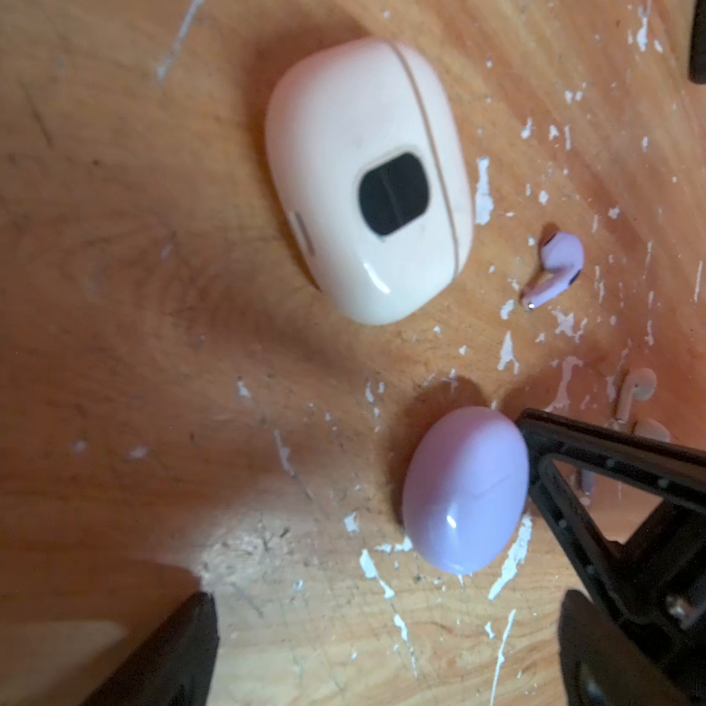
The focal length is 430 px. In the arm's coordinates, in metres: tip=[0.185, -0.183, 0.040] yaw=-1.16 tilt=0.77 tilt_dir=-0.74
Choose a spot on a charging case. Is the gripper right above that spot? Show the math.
Charging case: at (362, 134)
Going straight down, the gripper lands at: (308, 556)
Error right in the picture ≈ 0.001 m
Error up in the picture ≈ 0.093 m
Picture right, in the arm's axes = (cos(yaw), sin(yaw)) = (cos(-1.16), sin(-1.16)) = (0.399, -0.917)
Picture up, in the arm's axes = (-sin(yaw), cos(yaw)) = (0.917, 0.399)
Move = error right × picture right + error up × picture up = 0.001 × (0.399, -0.917) + 0.093 × (0.917, 0.399) = (0.086, 0.036) m
Goal = tip + move = (0.185, -0.183) + (0.086, 0.036) = (0.271, -0.147) m
Length of the move = √(0.086² + 0.036²) = 0.093 m
Lined up (within 0.02 m)? 0.093 ≥ 0.02, so no
